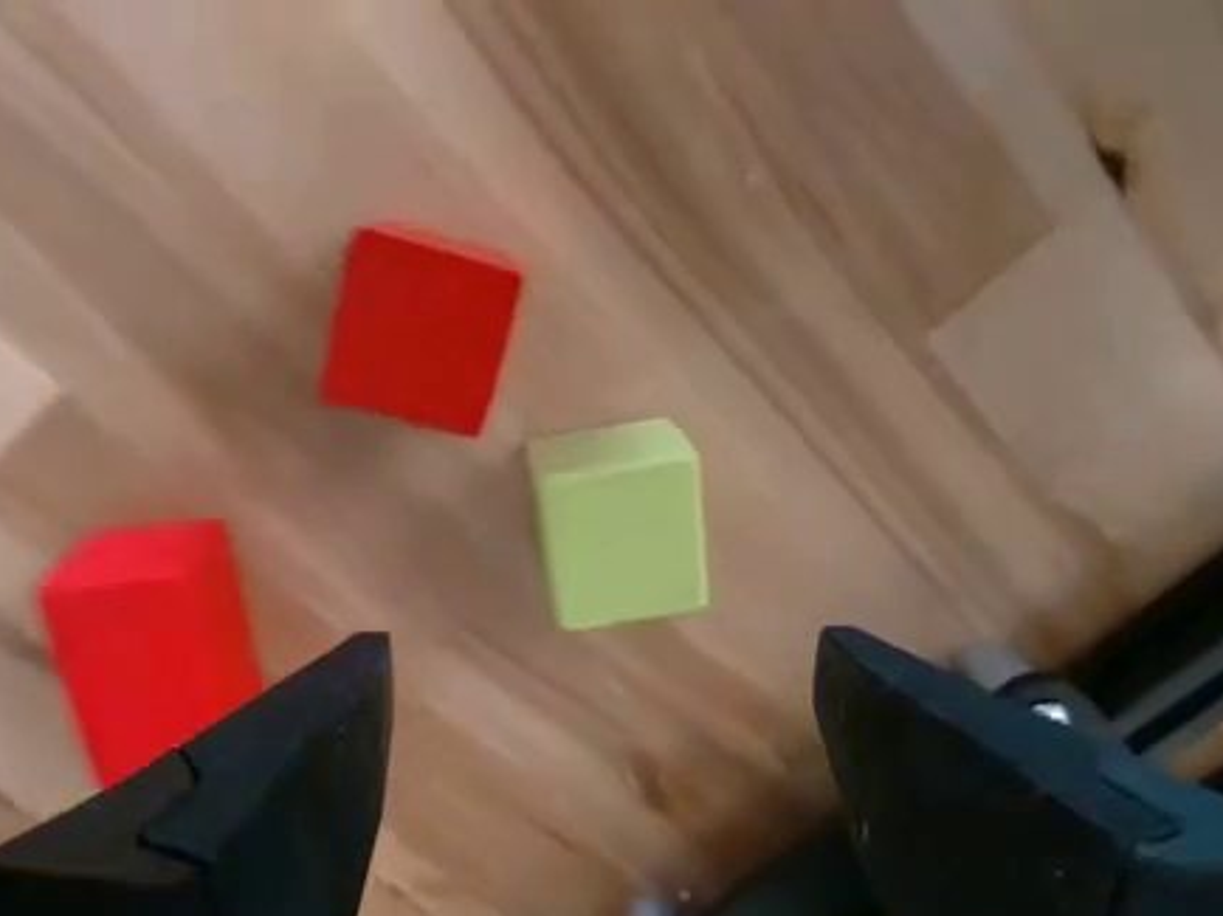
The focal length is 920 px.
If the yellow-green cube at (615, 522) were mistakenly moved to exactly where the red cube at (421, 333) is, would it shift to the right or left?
left
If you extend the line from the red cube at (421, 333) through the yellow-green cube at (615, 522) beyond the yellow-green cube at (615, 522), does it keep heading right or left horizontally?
right
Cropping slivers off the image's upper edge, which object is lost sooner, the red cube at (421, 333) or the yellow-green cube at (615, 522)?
the red cube
